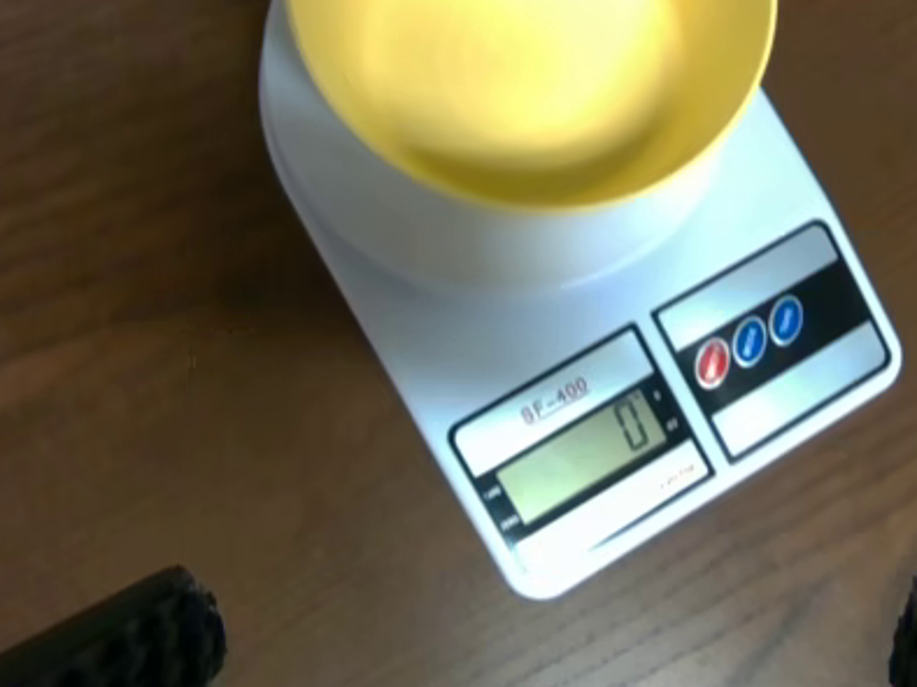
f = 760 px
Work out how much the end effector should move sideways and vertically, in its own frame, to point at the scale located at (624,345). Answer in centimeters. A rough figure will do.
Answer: right by 2 cm; down by 3 cm
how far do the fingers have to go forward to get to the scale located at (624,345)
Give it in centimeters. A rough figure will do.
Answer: 14 cm
